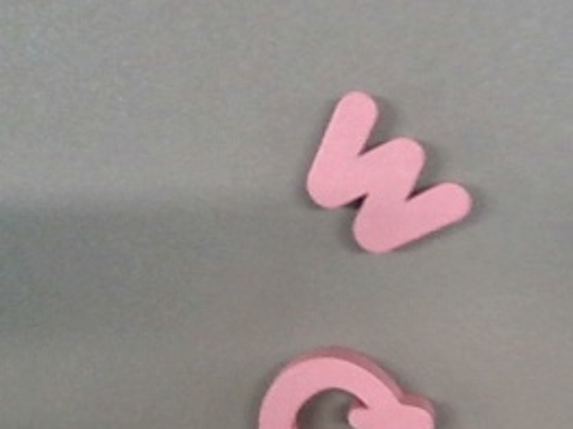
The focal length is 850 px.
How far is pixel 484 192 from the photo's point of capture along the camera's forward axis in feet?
0.61

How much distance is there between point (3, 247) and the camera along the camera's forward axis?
205mm

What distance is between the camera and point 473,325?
0.19 metres

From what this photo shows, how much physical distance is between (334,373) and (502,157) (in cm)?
6.1

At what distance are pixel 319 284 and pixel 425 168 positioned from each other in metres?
0.04

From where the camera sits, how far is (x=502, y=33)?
181 mm

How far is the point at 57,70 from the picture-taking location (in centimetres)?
19.8

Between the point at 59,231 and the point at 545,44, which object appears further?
the point at 59,231

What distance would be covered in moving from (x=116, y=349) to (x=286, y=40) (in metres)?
0.08

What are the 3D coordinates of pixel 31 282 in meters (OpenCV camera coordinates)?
(-0.059, 0.016, 0.205)

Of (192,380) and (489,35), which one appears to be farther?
(192,380)

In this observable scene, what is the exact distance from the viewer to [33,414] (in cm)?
20.9

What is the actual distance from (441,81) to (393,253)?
40 mm

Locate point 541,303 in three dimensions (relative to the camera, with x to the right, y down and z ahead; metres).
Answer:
(0.058, 0.020, 0.187)

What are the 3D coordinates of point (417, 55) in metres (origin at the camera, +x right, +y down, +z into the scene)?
(0.029, -0.035, 0.185)

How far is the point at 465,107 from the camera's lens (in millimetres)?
185

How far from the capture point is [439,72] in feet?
0.61

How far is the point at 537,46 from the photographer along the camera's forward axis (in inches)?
7.11

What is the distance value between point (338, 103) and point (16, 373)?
0.329 feet
